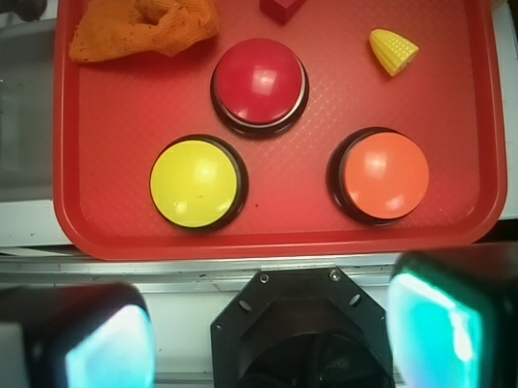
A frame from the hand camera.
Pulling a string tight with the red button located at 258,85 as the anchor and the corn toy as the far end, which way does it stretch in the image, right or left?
right
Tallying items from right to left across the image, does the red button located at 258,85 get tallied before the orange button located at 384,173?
no
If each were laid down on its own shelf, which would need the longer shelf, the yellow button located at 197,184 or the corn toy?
the yellow button
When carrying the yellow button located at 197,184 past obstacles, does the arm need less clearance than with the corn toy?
no
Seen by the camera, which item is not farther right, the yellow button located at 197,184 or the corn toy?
the yellow button
